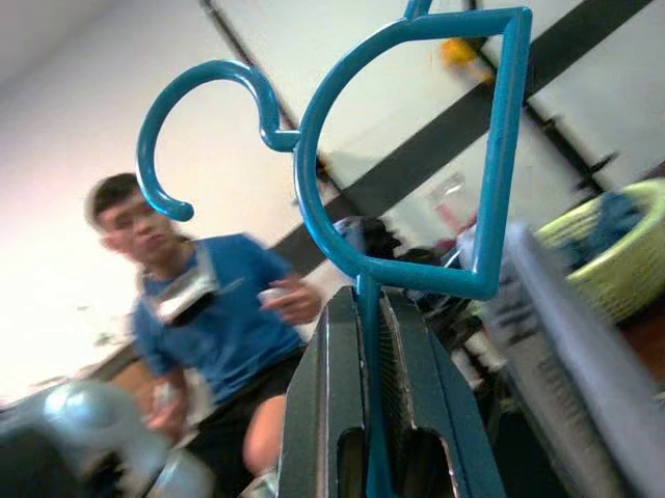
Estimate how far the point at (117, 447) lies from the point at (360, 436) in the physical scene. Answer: 12.2 in
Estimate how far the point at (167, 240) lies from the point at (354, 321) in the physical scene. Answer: 41.8 in
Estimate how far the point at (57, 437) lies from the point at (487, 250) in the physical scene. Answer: 12.4 in
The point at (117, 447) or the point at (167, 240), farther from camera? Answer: the point at (167, 240)
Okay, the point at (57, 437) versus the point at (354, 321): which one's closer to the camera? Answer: the point at (354, 321)
